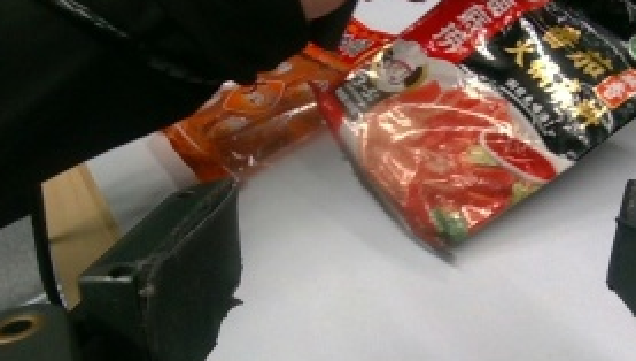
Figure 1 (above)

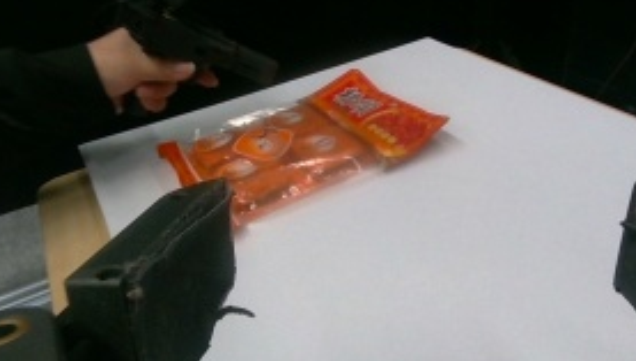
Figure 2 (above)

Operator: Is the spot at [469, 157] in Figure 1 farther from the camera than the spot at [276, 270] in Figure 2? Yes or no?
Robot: No.
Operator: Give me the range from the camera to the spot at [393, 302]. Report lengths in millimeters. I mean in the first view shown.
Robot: Approx. 284 mm.
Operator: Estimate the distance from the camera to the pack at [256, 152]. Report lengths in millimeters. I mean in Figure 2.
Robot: Approx. 488 mm.
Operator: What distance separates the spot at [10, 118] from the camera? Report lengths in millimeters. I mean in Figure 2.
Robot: Approx. 470 mm.
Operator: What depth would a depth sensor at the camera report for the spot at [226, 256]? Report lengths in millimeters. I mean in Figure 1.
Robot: Approx. 89 mm.
